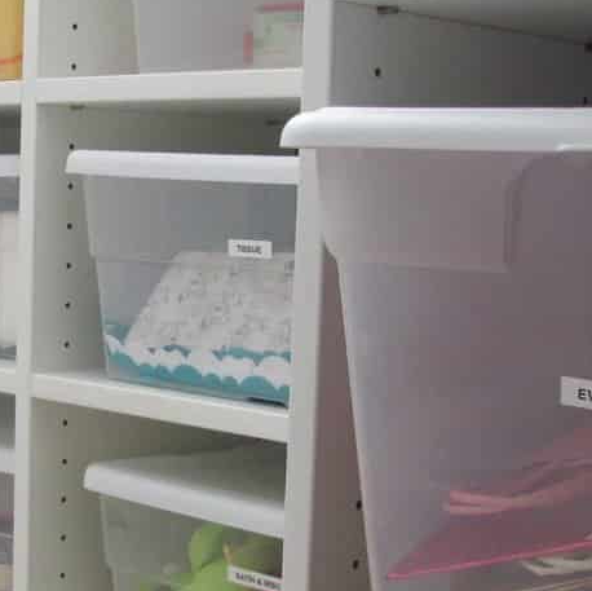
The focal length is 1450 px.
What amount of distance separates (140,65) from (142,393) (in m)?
0.31

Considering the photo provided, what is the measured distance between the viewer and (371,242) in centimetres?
73

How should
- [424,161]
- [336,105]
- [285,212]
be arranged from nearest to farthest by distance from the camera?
[424,161] → [336,105] → [285,212]

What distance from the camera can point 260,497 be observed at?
1244mm

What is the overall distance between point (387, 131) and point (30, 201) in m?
0.75

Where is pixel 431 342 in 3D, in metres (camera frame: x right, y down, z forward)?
(0.07, 0.02, 0.75)

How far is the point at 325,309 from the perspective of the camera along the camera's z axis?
34.9 inches

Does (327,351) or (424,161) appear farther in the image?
(327,351)

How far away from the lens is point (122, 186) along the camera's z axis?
1.33 meters

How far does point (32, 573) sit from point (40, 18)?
0.54 meters

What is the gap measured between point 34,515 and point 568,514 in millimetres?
780

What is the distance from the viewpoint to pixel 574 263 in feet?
2.27

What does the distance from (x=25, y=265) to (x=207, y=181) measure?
225mm

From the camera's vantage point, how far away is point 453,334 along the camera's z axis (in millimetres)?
741

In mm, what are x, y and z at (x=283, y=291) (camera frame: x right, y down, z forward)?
(-11, -3, 1233)

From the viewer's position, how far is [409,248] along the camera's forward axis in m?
0.73

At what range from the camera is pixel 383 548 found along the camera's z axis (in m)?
0.79

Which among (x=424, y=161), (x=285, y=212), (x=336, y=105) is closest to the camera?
(x=424, y=161)

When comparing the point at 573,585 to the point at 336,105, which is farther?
the point at 336,105

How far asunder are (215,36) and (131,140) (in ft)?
0.55

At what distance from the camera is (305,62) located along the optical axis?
0.90 m

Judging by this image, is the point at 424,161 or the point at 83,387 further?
the point at 83,387

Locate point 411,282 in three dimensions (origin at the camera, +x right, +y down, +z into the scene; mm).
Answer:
(58, -6, 742)
